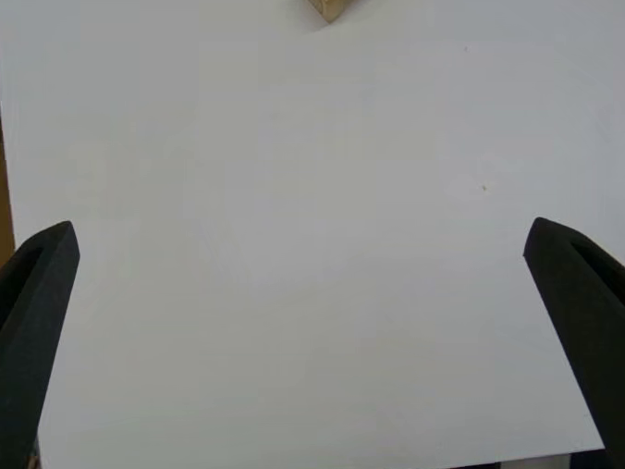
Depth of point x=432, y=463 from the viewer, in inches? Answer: 14.2
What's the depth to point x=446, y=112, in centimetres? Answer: 38.9
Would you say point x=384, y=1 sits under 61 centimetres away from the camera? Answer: yes
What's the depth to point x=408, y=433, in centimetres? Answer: 36.4
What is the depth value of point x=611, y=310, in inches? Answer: 3.9
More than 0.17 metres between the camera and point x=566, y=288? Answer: no
